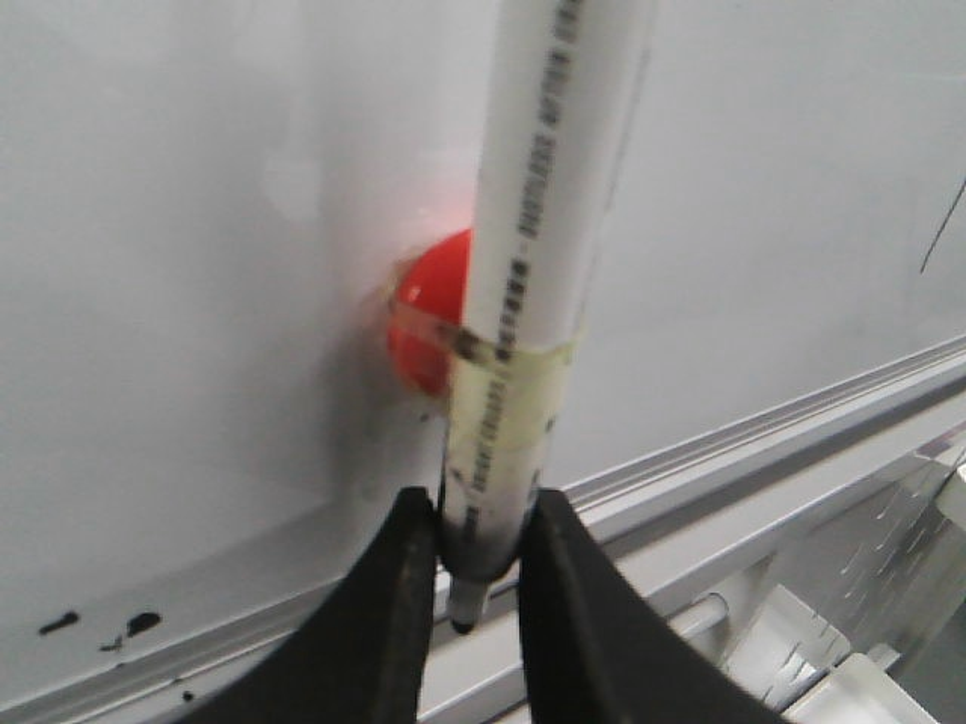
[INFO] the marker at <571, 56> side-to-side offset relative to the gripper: 0.008 meters right
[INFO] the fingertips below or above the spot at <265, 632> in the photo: Above
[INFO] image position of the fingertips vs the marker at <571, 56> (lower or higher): Lower
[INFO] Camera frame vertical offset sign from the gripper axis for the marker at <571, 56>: Up
